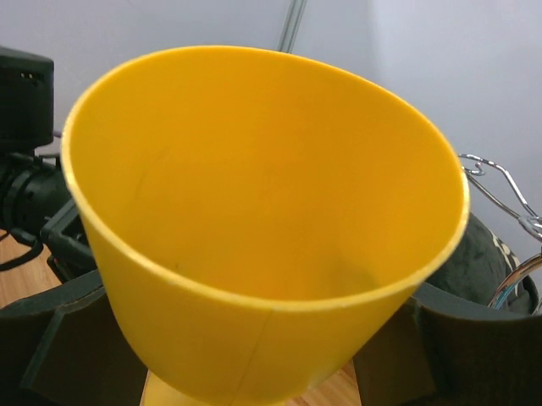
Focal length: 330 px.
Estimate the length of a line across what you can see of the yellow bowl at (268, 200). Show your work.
True size ≈ 7.9 cm
Opposite edges: (100, 268), (448, 143)
Apparent size = √((448 - 100)² + (268 - 143)²) = 370 px
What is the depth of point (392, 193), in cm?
9.2
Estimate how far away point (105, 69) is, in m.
0.672
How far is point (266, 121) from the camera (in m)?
0.108
